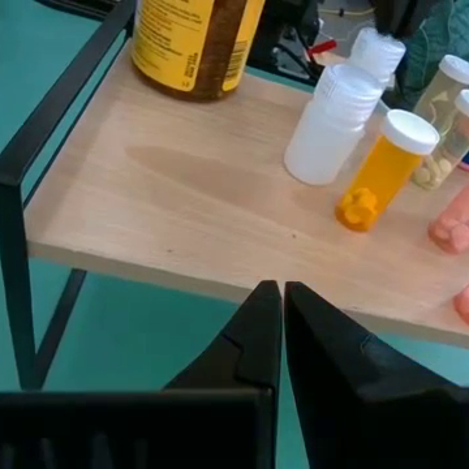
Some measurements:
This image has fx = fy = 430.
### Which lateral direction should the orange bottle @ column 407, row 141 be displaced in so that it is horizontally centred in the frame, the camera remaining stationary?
left

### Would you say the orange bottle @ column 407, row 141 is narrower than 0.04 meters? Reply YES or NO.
YES

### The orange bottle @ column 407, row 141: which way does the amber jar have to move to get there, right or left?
right

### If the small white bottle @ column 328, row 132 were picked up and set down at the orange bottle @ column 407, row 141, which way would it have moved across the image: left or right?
right

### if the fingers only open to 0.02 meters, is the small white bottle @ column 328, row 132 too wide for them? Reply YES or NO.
YES

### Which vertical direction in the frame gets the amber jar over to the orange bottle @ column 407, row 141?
down

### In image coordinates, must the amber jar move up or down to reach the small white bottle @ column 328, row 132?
down

